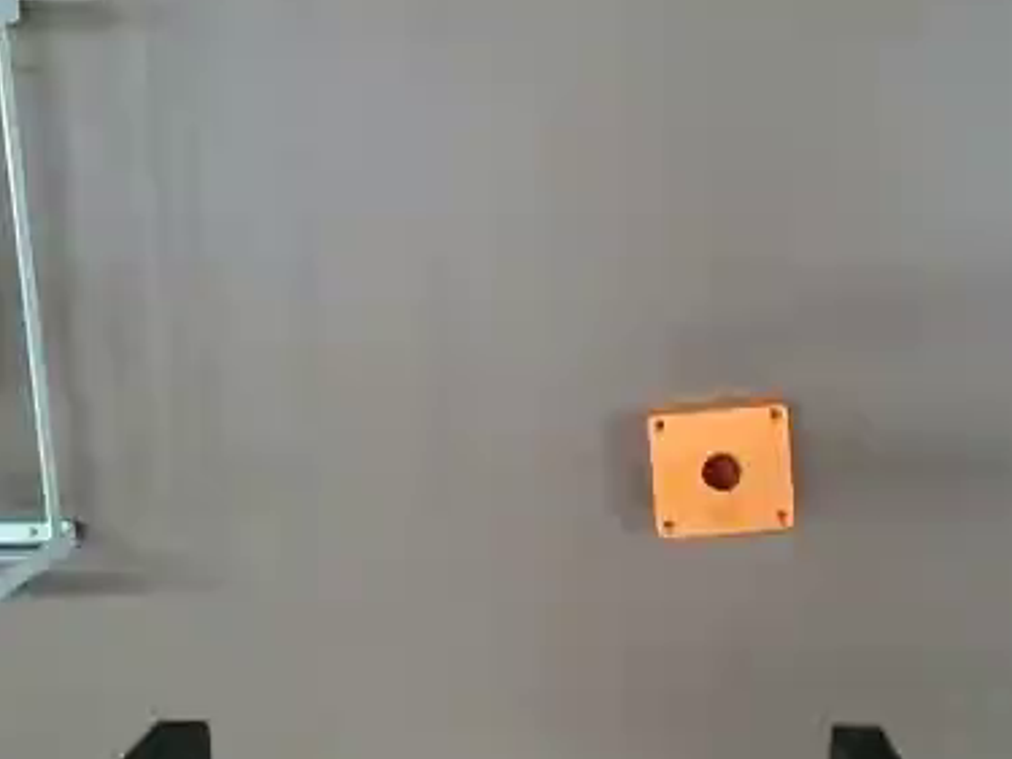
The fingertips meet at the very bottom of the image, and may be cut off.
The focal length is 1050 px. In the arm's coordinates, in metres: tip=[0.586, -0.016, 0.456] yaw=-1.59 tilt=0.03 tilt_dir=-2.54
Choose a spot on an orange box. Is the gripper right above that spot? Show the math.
Orange box: at (724, 455)
Spot straight below the gripper: (568, 370)
Gap right in the picture: about 0.088 m
Gap up in the picture: about -0.045 m
Picture right, in the arm's axes = (cos(yaw), sin(yaw)) = (cos(-1.59), sin(-1.59)) = (-0.019, -1.000)
Picture up, in the arm's axes = (-sin(yaw), cos(yaw)) = (1.000, -0.019)
Move = gap right * picture right + gap up * picture up = 0.088 * (-0.019, -1.000) + (-0.045) * (1.000, -0.019) = (-0.047, -0.087) m
New position = tip + move = (0.586, -0.016) + (-0.047, -0.087) = (0.539, -0.103) m
Distance to move = sqrt((-0.047)^2 + (-0.087)^2) = 0.099 m
Lined up (within 0.02 m)? 0.099 >= 0.02, so no
